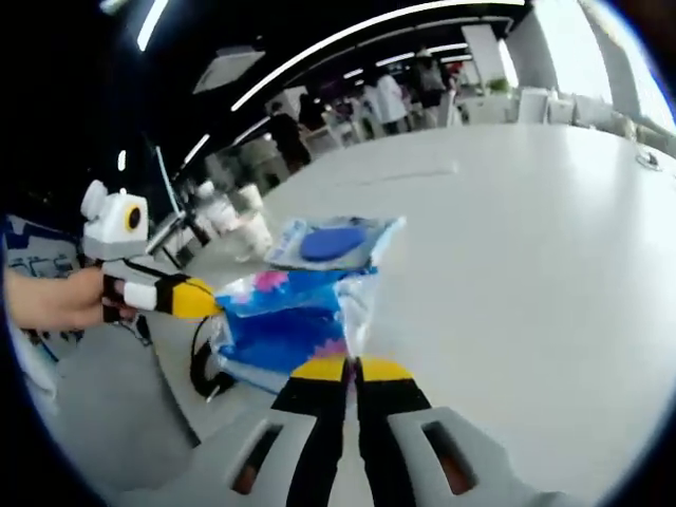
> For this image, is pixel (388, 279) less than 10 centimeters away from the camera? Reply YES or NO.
NO
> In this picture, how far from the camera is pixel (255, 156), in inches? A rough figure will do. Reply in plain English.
Pixel (255, 156) appears at a camera distance of 166 inches.
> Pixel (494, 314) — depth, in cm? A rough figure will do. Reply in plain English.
Seen from the camera, pixel (494, 314) lies at a depth of 16 centimeters.
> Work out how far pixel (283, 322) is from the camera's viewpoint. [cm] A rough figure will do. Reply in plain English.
The distance between the lens and pixel (283, 322) is 14 centimeters.
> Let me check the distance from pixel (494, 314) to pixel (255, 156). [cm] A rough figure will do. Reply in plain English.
Pixel (255, 156) lies at a distance from pixel (494, 314) of about 512 centimeters.
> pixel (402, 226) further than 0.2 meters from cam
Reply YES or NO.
YES
